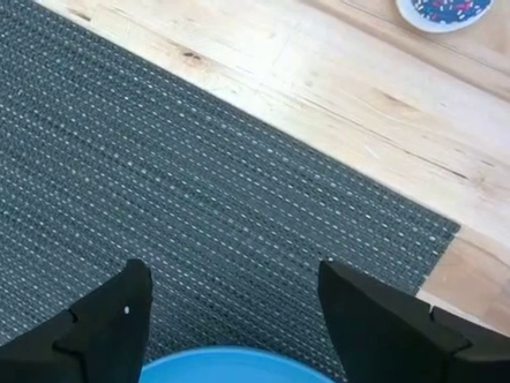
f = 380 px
Tell me whether the jaws would still fall short of the blue plate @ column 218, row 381 once pushed 11 cm along their axis. Yes or no?
No.
To point the jaws dead-on at the blue plate, how much should they move horizontally and vertically in the gripper's frame?
Just 0.0 cm left and 12.5 cm down.
